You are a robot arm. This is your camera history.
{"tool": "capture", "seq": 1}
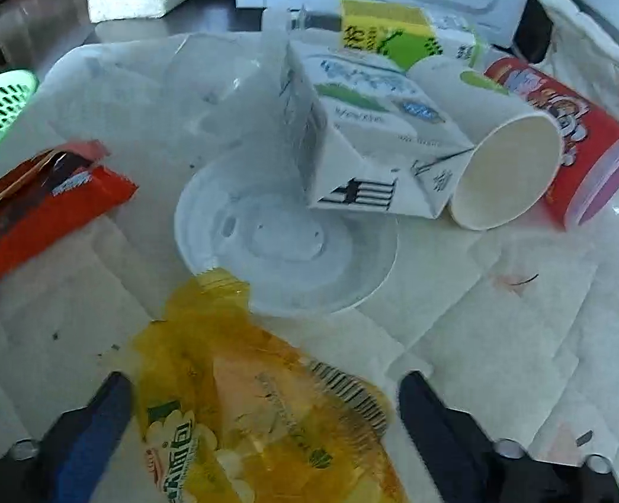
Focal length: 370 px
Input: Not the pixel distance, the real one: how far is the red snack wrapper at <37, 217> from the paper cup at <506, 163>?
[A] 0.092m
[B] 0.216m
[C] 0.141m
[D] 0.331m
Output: B
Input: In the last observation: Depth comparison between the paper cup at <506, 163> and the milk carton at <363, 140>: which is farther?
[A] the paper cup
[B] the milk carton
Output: A
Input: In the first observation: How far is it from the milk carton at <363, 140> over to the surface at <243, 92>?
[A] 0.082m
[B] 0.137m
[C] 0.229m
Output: B
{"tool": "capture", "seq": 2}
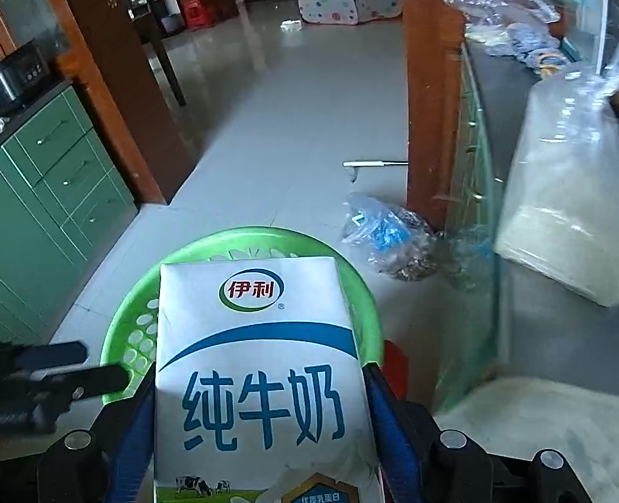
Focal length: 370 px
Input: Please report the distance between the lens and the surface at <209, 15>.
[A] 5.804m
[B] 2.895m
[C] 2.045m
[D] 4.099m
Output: D
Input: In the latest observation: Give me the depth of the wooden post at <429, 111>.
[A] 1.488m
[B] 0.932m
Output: B
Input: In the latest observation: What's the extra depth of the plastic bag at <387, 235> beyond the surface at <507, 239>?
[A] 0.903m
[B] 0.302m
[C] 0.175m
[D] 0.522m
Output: A
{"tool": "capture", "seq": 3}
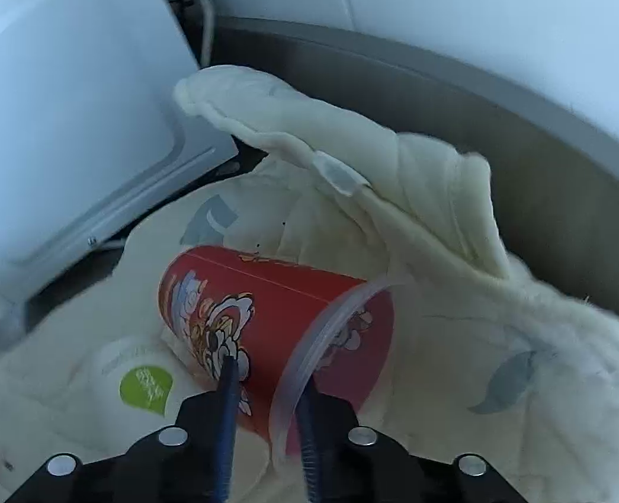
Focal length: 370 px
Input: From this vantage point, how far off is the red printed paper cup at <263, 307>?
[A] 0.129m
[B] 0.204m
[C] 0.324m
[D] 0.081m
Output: A
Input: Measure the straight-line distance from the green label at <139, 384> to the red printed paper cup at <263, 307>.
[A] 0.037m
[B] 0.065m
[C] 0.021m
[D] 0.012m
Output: B
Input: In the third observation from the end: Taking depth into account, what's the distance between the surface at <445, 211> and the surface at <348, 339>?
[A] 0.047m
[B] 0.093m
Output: B
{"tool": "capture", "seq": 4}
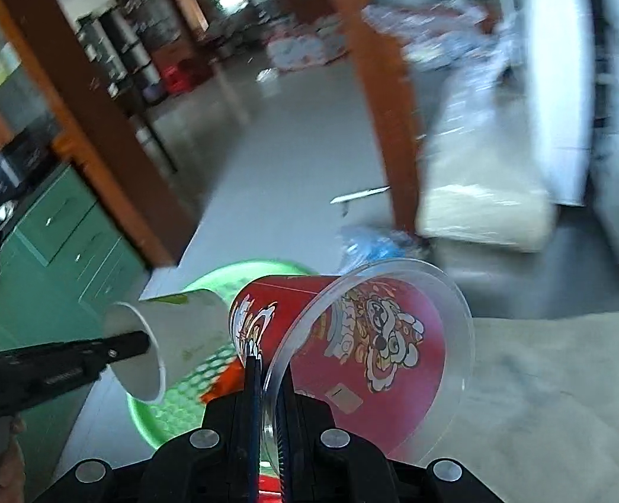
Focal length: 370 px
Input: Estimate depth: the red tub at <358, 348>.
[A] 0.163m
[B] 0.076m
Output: A
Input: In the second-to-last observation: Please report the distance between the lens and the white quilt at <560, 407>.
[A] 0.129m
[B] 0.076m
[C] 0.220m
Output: A
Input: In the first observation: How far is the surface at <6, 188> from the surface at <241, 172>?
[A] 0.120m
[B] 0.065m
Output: A
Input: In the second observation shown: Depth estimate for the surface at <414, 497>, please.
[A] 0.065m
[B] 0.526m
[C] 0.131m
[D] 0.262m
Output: A
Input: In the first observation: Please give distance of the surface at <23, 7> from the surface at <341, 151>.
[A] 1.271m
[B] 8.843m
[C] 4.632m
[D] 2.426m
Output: C
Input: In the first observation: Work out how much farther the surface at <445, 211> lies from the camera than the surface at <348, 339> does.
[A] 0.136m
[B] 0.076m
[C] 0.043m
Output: C
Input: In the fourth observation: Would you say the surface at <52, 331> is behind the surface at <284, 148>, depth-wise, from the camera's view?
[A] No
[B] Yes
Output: A
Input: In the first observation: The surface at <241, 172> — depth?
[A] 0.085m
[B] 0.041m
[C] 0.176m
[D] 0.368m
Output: C
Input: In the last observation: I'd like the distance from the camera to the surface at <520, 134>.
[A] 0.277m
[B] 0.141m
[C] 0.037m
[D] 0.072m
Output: A
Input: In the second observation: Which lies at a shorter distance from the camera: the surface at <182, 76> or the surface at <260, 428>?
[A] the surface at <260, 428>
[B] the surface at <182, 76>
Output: A
